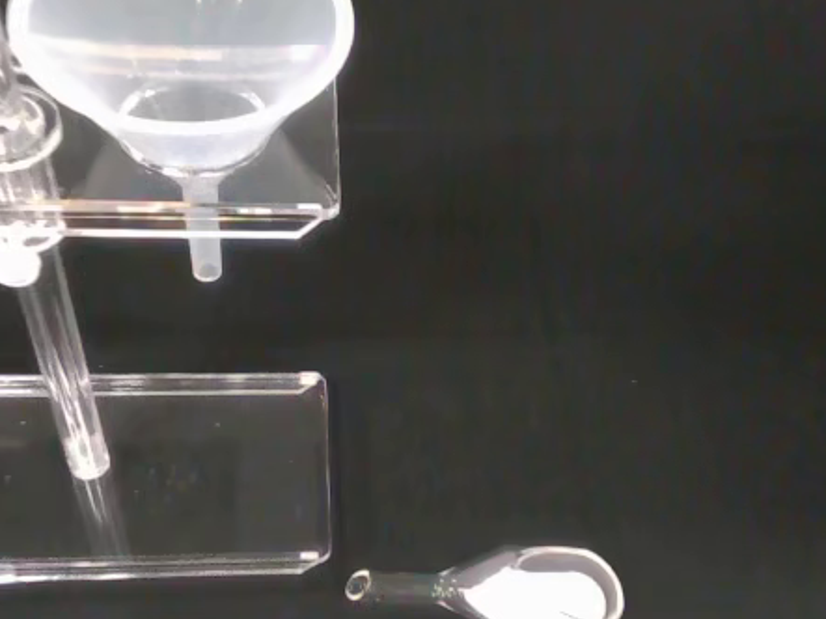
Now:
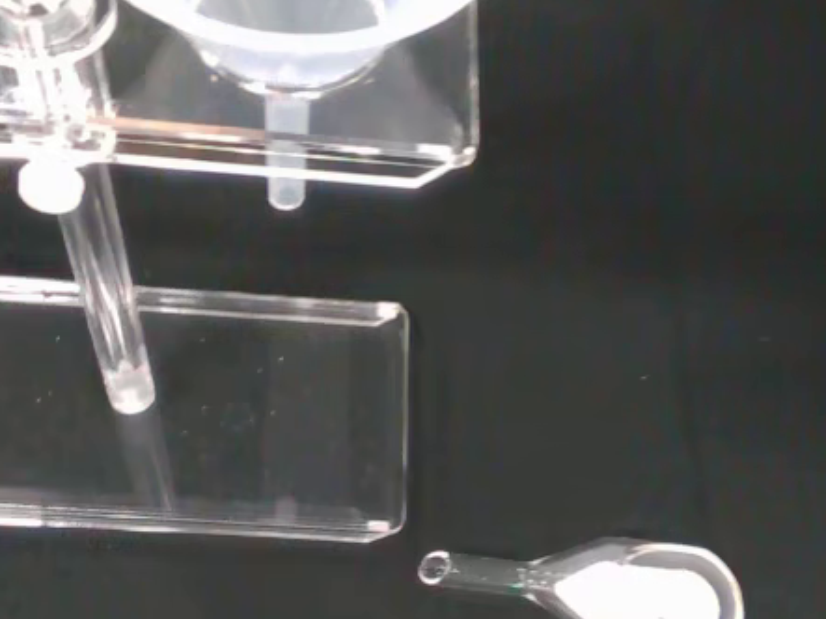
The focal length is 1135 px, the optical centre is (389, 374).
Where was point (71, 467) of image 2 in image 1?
[38, 529]
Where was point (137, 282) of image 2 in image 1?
[92, 370]
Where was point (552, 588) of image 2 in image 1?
[460, 594]
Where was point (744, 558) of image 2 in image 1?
[625, 559]
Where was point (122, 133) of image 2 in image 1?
[68, 211]
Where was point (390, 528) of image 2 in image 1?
[319, 557]
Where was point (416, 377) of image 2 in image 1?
[336, 433]
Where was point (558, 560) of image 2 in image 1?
[463, 569]
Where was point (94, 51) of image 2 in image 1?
[45, 156]
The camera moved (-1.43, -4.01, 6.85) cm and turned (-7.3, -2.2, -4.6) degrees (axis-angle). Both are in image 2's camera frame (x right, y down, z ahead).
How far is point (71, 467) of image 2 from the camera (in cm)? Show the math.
Match in image 1: (38, 529)
Lens distortion: small
Without the rotation = (38, 529) rotated by (7.3, 2.2, 4.6) degrees = (82, 356)
Shift in y = 356 − 467 = -111 px
Pixels from centre = 356 − 374 = -18 px
Depth = (focal length × move down − pixels from centre × move ahead) ÷ shift = (1135 × (-4.01) − (-18) × 6.85) ÷ (-111) = (-4551.35 − (-123.3)) ÷ (-111) = -4428.05 ÷ (-111) = 39.9 cm
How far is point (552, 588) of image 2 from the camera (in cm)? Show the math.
Match in image 1: (460, 594)
Lens distortion: small
Without the rotation = (460, 594) rotated by (7.3, 2.2, 4.6) degrees = (490, 454)
Shift in y = 454 − 588 = -134 px
Pixels from centre = 454 − 374 = 80 px
Depth = (focal length × move down − pixels from centre × move ahead) ÷ shift = (1135 × (-4.01) − 80 × 6.85) ÷ (-134) = (-4551.35 − 548) ÷ (-134) = -5099.35 ÷ (-134) = 38.1 cm
